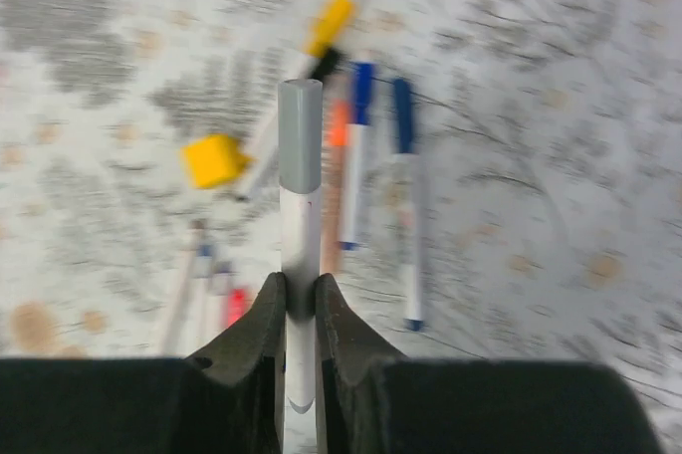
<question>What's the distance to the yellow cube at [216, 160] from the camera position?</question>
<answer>Looks like 9.6 in.</answer>
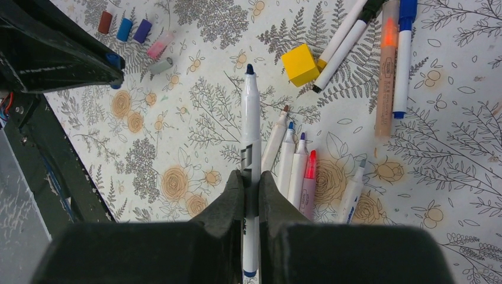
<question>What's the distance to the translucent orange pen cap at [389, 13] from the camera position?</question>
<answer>Looks like 8.5 in.</answer>
